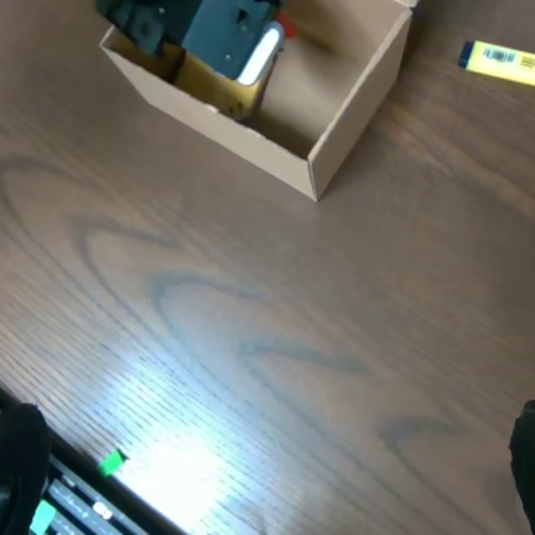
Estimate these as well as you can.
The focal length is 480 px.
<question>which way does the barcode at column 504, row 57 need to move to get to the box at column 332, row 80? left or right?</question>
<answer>Left.</answer>
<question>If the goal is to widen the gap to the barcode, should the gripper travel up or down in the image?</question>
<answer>Down.</answer>
